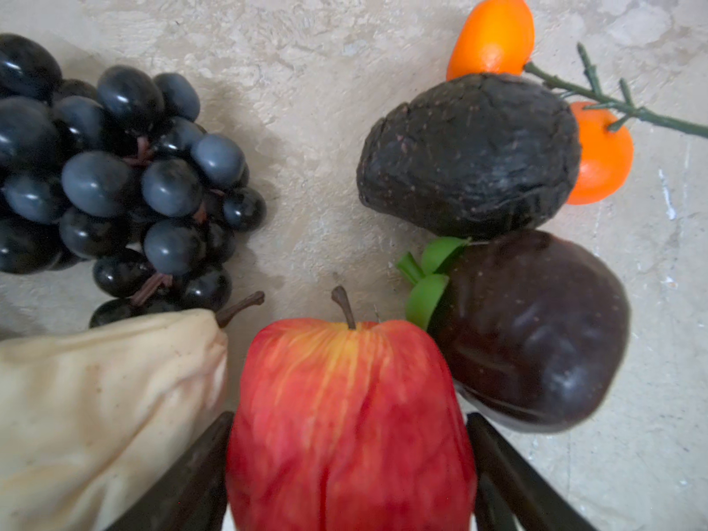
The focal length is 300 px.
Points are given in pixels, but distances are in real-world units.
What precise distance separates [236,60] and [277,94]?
0.092 ft

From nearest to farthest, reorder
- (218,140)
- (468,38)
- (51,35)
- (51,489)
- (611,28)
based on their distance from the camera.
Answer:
1. (51,489)
2. (218,140)
3. (468,38)
4. (51,35)
5. (611,28)

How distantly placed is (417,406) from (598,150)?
129 millimetres

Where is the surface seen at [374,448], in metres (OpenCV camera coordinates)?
(0.004, 0.035, 0.061)

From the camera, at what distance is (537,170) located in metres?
0.094

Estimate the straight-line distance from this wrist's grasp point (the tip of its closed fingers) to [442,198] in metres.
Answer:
0.079

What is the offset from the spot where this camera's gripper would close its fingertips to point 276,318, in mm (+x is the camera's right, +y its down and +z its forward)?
(-32, -28, 35)

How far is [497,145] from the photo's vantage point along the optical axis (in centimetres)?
9.3

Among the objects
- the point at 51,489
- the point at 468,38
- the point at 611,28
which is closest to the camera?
the point at 51,489

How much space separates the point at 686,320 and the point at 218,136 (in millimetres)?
220

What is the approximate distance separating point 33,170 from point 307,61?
0.124 meters

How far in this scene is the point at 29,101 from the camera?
0.087m

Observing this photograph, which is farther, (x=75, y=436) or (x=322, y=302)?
(x=322, y=302)

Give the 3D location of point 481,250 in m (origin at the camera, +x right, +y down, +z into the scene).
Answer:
(0.040, -0.004, 0.094)

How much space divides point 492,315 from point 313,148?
4.33 inches

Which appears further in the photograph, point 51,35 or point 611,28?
point 611,28

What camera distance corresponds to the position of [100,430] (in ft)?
0.228

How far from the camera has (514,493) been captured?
0.069 m

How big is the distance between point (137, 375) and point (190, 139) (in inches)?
3.00

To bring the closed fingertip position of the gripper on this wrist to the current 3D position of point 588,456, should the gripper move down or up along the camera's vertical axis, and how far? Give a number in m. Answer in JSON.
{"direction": "down", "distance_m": 0.026}

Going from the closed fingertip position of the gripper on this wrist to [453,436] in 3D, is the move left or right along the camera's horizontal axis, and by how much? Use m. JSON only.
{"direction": "right", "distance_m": 0.025}

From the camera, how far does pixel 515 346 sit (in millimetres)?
78

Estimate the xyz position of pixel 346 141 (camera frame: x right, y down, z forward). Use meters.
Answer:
(-0.004, -0.058, 0.149)

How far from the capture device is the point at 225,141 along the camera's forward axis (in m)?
0.105

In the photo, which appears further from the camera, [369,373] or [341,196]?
[341,196]

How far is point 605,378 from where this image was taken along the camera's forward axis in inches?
2.90

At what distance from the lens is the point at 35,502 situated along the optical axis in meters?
0.061
